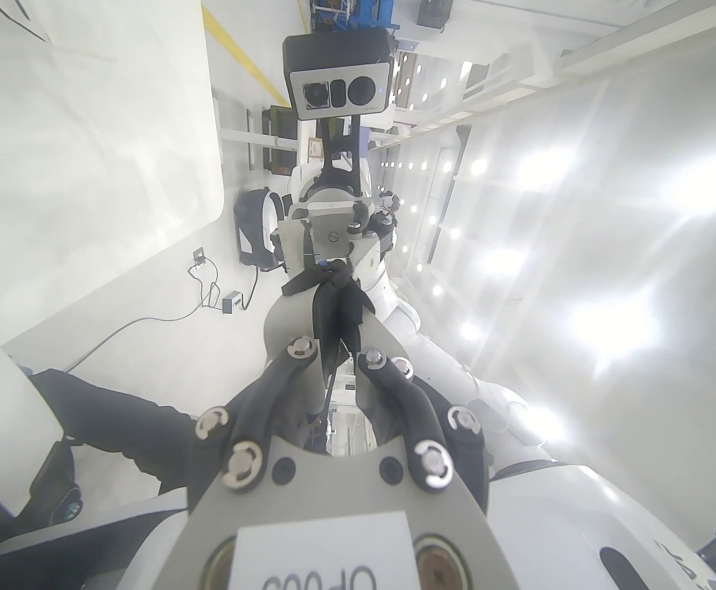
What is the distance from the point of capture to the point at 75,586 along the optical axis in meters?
0.31

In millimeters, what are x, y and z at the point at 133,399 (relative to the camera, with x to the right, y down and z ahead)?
(-602, 304, 714)

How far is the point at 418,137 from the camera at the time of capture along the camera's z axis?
6.57 m

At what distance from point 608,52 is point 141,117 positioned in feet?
18.92

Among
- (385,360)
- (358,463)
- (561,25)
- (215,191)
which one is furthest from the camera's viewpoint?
(561,25)

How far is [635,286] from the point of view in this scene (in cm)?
300.2

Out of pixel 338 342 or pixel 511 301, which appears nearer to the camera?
pixel 338 342

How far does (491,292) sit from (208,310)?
190.28 inches

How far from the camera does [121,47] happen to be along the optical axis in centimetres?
24.0

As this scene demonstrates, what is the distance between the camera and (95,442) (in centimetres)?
65.5

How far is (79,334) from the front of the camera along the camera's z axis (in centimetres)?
91.5

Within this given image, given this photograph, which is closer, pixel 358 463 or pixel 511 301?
pixel 358 463

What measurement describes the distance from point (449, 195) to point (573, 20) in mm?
2965

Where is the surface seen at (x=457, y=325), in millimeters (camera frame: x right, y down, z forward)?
(2488, 714, 5483)

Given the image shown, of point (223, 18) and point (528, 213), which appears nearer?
point (223, 18)

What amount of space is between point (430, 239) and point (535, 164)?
262.4 cm

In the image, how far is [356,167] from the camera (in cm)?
23.6

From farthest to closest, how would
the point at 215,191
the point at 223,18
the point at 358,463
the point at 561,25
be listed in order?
the point at 561,25 > the point at 223,18 > the point at 215,191 > the point at 358,463

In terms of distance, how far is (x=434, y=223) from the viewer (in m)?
6.39

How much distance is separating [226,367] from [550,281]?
4657 mm

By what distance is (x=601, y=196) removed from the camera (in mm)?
3381

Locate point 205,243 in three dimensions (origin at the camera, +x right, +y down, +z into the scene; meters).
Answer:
(-0.951, -0.336, 1.702)

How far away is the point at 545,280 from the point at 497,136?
2.98 m
